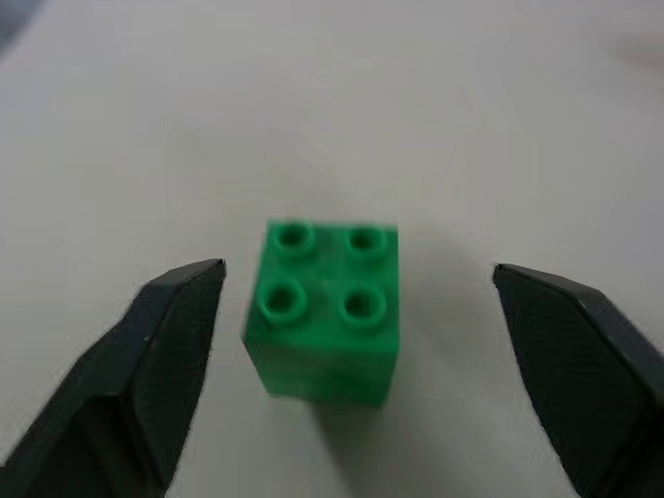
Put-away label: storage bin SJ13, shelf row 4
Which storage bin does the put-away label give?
SJ13
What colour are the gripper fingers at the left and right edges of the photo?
Black
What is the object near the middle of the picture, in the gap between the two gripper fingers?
A toy building brick
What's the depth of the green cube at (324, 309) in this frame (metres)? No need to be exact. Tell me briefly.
The depth is 0.09 m.
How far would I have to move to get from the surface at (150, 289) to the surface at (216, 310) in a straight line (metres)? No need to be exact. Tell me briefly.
~0.02 m
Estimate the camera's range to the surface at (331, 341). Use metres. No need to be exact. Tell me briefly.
That's 0.09 m.
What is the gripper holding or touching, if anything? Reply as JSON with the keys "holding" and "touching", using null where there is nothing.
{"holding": null, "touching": null}
